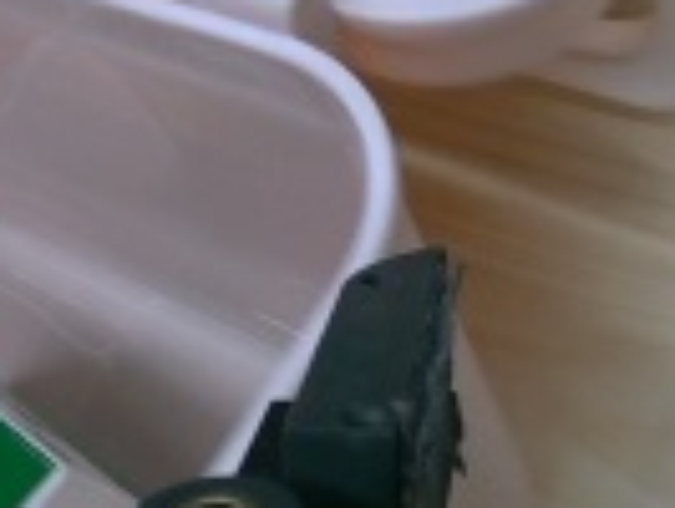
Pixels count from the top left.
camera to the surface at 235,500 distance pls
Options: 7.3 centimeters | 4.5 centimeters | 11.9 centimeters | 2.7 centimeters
7.3 centimeters
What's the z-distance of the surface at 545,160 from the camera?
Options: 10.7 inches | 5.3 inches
10.7 inches
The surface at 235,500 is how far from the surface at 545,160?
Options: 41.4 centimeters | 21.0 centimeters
21.0 centimeters
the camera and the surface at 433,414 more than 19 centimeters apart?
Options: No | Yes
No
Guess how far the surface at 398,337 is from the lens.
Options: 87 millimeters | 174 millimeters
87 millimeters
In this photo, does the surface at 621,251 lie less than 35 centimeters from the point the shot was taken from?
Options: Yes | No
Yes
